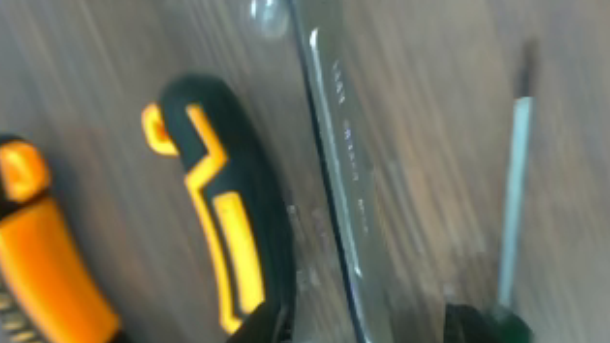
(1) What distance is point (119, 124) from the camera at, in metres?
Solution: 0.157 metres
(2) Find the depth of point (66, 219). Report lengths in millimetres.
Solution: 166 millimetres
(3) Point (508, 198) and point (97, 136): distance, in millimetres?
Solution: 101 millimetres
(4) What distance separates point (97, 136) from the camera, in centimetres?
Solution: 15.9 centimetres
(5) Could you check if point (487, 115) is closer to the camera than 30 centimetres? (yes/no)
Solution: Yes
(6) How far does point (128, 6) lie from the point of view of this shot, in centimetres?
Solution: 14.8 centimetres
